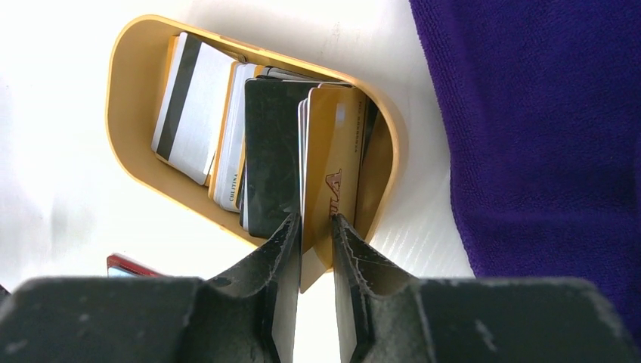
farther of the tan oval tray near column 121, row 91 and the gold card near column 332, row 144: The tan oval tray
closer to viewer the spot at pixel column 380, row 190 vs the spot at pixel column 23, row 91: The spot at pixel column 380, row 190
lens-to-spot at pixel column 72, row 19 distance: 274 millimeters
